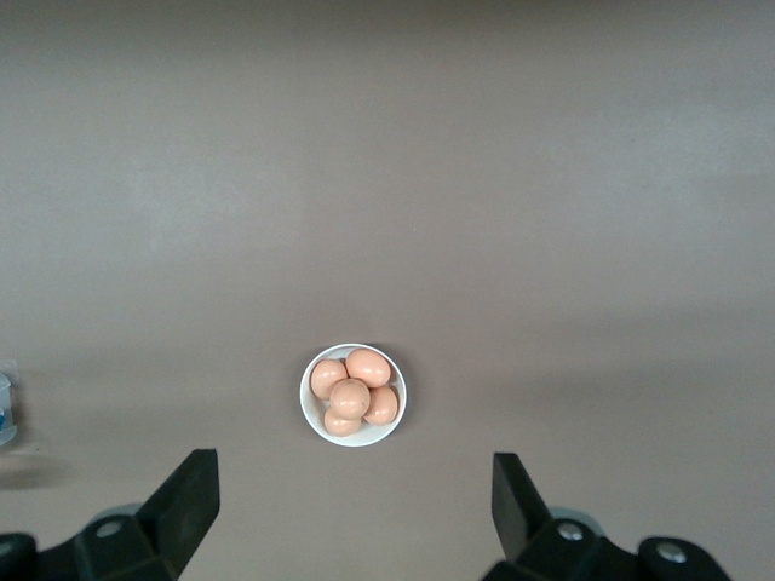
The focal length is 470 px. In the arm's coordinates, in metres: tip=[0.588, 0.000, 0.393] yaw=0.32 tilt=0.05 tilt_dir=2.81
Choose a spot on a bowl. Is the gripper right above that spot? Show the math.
Bowl: at (369, 435)
Going straight down, the gripper lands at: (390, 313)
Gap right in the picture ≈ -0.024 m
Gap up in the picture ≈ -0.134 m
Picture right, in the arm's axes = (cos(yaw), sin(yaw)) = (cos(0.32), sin(0.32)) = (0.949, 0.315)
Picture up, in the arm's axes = (-sin(yaw), cos(yaw)) = (-0.315, 0.949)
Move = gap right * picture right + gap up * picture up = -0.024 * (0.949, 0.315) + (-0.134) * (-0.315, 0.949) = (0.019, -0.135) m
New position = tip + move = (0.588, 0.000) + (0.019, -0.135) = (0.607, -0.135) m
Distance to move = sqrt(0.019^2 + (-0.135)^2) = 0.136 m
Lined up (within 0.02 m)? 0.136 >= 0.02, so no
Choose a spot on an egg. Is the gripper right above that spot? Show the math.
Egg: at (367, 366)
Going straight down, the gripper lands at: (390, 313)
Gap right in the picture ≈ -0.024 m
Gap up in the picture ≈ -0.051 m
Picture right, in the arm's axes = (cos(yaw), sin(yaw)) = (cos(0.32), sin(0.32)) = (0.949, 0.315)
Picture up, in the arm's axes = (-sin(yaw), cos(yaw)) = (-0.315, 0.949)
Move = gap right * picture right + gap up * picture up = -0.024 * (0.949, 0.315) + (-0.051) * (-0.315, 0.949) = (-0.007, -0.056) m
New position = tip + move = (0.588, 0.000) + (-0.007, -0.056) = (0.581, -0.056) m
Distance to move = sqrt((-0.007)^2 + (-0.056)^2) = 0.056 m
Lined up (within 0.02 m)? 0.056 >= 0.02, so no
